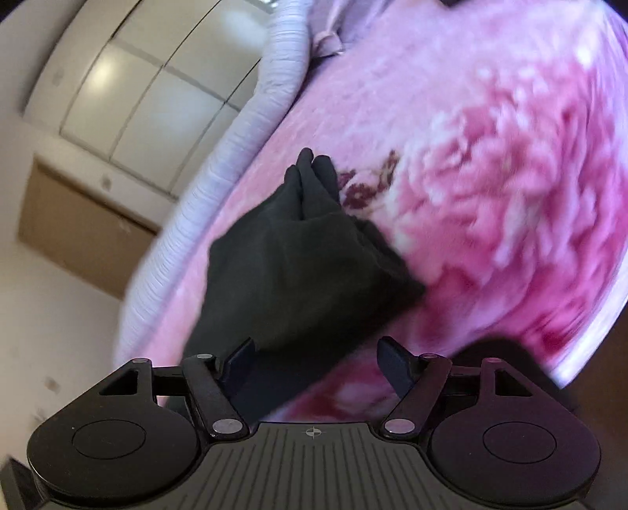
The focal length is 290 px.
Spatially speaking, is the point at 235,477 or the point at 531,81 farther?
the point at 531,81

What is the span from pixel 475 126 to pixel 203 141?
84.82 inches

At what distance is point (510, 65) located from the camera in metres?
0.168

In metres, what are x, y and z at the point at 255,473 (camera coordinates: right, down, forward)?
(-0.011, 0.037, 0.044)

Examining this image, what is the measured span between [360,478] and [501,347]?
0.115m

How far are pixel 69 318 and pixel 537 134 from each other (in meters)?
2.701

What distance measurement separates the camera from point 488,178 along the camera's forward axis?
15.7 cm

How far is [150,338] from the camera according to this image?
1090 mm

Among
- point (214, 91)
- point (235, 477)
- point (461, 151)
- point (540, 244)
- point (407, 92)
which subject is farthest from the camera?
point (214, 91)

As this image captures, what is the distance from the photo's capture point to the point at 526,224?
0.131 m

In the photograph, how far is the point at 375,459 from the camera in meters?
0.048

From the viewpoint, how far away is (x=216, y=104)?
1777mm

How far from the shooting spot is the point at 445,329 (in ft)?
0.481

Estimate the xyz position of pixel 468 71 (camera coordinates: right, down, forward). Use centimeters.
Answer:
(15.2, -20.1, 21.1)

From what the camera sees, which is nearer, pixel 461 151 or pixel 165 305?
pixel 461 151

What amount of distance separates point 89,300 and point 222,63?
220.3cm

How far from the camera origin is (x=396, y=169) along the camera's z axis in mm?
236

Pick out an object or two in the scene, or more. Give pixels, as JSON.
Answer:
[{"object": "garment", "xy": [294, 267]}]
